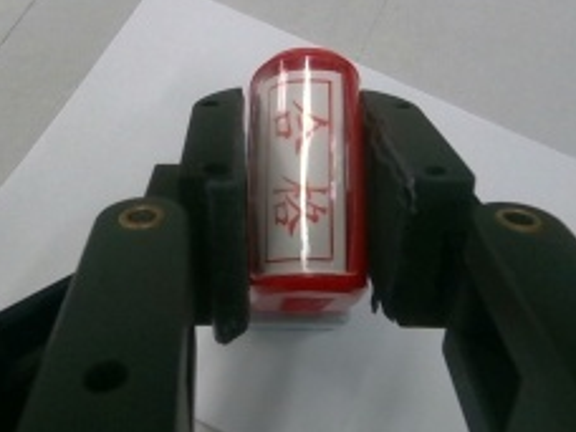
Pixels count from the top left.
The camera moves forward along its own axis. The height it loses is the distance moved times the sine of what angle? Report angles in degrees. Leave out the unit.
72
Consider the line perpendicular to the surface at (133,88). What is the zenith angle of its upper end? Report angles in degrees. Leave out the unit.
2
